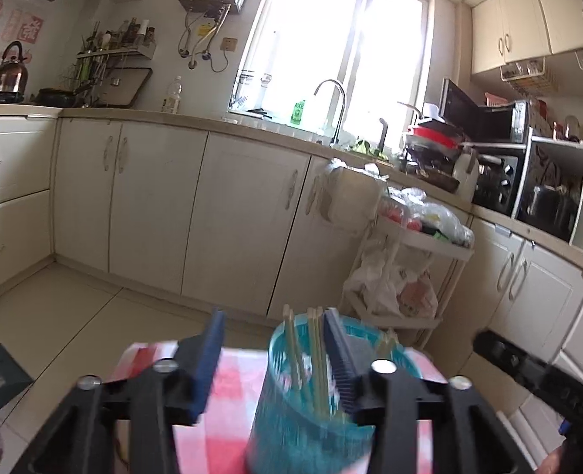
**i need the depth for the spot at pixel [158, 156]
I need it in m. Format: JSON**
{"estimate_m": 0.875}

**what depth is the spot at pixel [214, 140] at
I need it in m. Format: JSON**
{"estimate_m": 0.876}

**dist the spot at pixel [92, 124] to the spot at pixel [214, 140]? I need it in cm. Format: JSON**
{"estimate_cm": 55.4}

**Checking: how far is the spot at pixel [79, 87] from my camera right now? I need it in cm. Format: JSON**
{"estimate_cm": 90.6}

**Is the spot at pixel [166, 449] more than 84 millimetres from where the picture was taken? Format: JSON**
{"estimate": false}

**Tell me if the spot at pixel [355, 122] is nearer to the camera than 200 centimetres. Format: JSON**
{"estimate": true}

